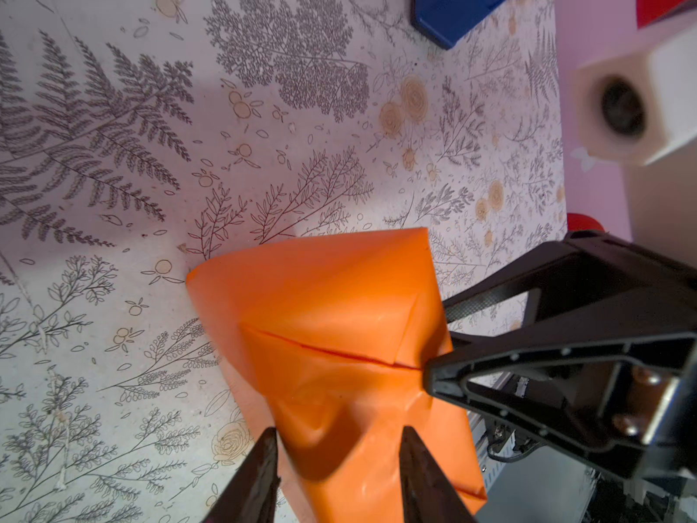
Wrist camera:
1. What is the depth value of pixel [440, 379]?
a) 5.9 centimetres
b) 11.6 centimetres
b
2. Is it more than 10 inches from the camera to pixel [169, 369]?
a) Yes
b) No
b
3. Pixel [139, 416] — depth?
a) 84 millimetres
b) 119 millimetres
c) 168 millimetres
c
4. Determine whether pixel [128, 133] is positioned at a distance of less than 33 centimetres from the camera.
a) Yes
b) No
a
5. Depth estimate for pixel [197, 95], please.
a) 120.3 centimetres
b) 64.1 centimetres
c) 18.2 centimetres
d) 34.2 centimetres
c
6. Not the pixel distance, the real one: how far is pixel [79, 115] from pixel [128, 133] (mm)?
21 millimetres
